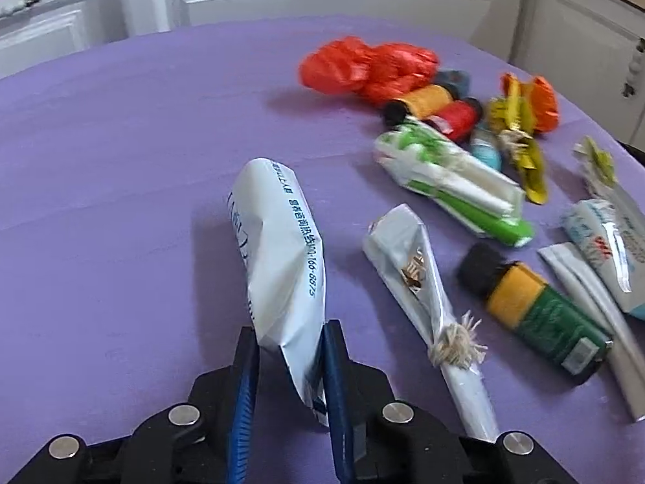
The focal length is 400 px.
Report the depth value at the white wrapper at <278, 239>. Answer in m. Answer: 0.131
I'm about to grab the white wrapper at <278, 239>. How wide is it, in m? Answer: 0.024
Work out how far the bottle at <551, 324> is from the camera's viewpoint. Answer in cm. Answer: 11.7
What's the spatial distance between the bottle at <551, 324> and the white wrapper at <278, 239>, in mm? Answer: 103
